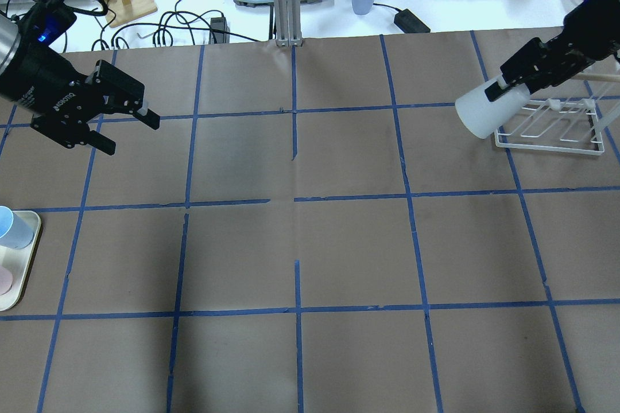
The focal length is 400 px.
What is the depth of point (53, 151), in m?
0.977
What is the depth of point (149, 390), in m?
0.741
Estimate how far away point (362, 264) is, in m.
0.816
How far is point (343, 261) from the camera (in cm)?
82.2
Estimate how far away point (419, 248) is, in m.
0.827
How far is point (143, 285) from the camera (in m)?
0.827
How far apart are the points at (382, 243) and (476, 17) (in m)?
0.804
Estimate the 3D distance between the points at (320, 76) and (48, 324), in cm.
83.1
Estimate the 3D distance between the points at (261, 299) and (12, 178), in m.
0.664
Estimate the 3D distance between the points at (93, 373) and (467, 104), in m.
0.809
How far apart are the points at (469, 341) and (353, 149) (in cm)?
46.5
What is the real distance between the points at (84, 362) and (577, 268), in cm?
97.9
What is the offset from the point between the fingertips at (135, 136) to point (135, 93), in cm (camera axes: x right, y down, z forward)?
3.1, -3.6, -8.1
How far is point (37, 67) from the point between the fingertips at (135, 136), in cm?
15.1
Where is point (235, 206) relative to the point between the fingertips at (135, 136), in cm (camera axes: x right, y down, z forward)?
9.6, 9.8, 33.0
